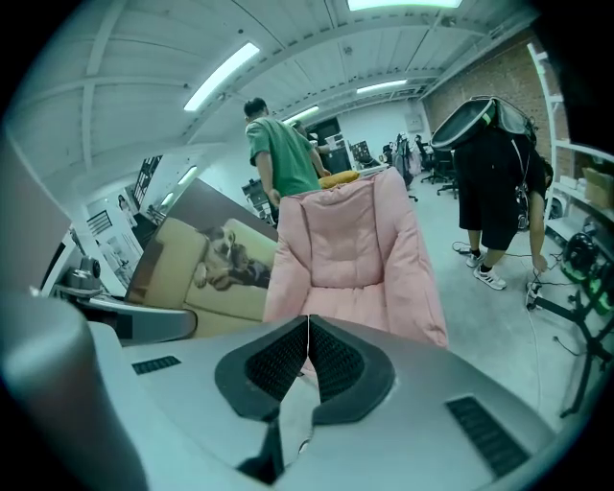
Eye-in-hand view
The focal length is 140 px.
Could you estimate how far the spot at pixel (330, 264) is from the camera? Answer in a sentence.
I'd estimate 2.3 feet.

At what distance from the camera does the spot at pixel (376, 131) appear? Tell me briefly.
Maybe 11.9 feet.

is the camera less than 0.4 feet away from the spot at pixel (382, 347)
Yes.

Can you estimate how far the spot at pixel (221, 181) is from the spot at pixel (376, 131)? Answer in a sentence.
It comes to 16.6 feet.

Depth reading at the spot at pixel (390, 142)? Tell me briefly.
Around 11.9 feet.

